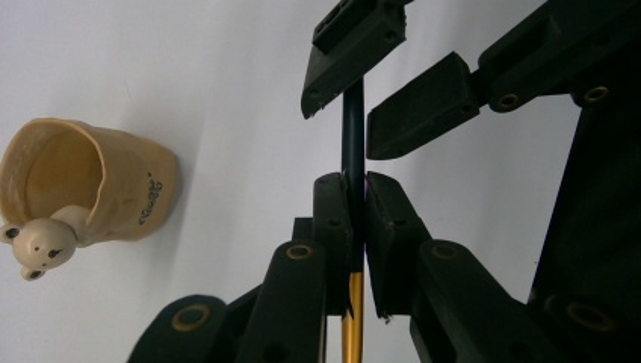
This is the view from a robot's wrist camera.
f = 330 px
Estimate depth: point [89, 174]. 24.6 cm
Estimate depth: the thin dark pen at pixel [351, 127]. 9.2 cm
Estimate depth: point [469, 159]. 23.6 cm
